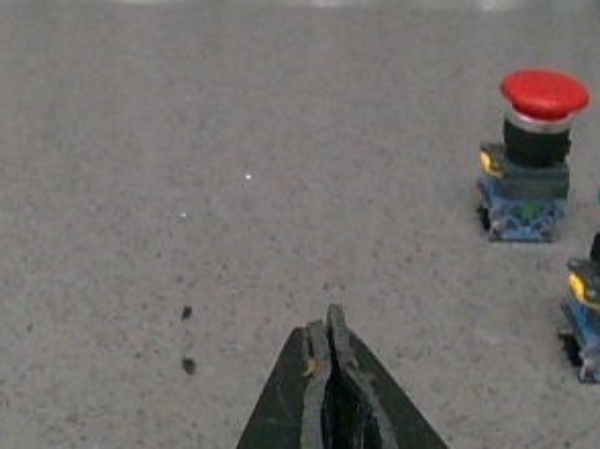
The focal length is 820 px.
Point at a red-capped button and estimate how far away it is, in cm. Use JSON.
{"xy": [550, 96], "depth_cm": 35.1}
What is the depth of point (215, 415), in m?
0.29
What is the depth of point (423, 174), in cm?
43.9
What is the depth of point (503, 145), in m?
0.39
